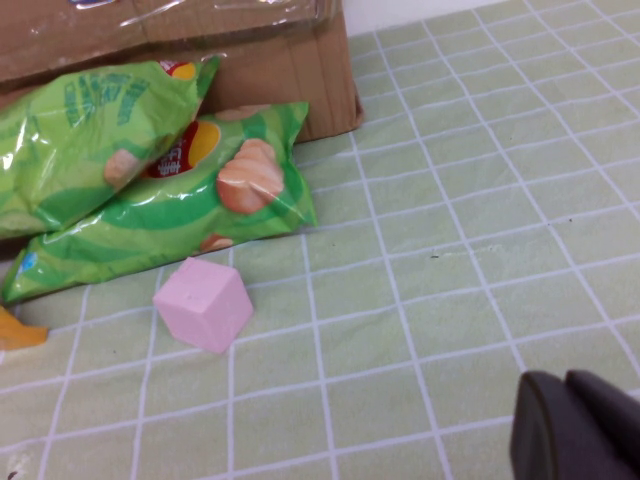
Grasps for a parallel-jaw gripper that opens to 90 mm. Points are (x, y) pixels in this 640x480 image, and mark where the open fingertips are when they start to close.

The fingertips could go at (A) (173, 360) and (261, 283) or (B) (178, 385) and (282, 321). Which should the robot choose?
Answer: A

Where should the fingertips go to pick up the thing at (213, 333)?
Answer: [[141, 365], [274, 274]]

